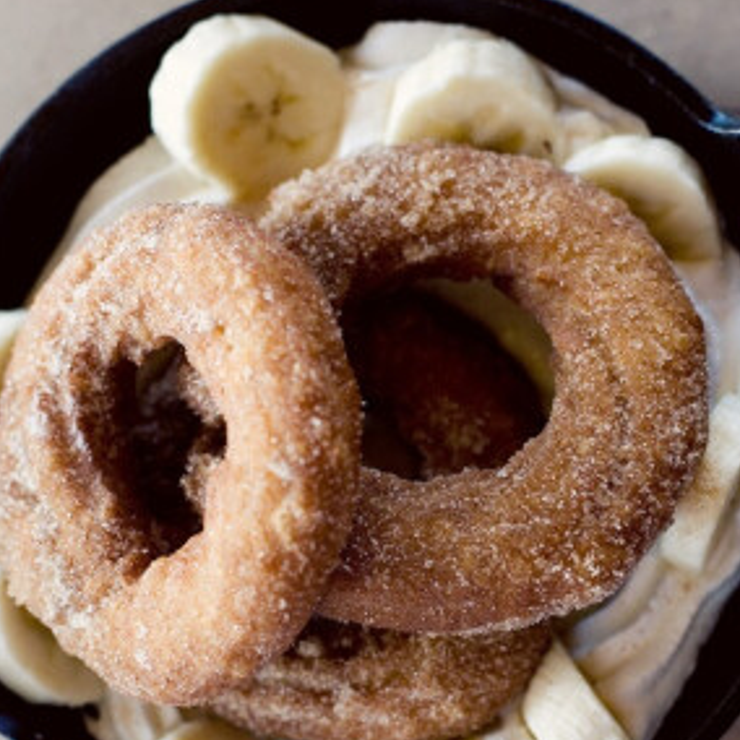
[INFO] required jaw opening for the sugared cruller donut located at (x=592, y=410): 3.1 inches.
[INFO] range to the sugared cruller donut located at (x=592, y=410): 14.7 inches.
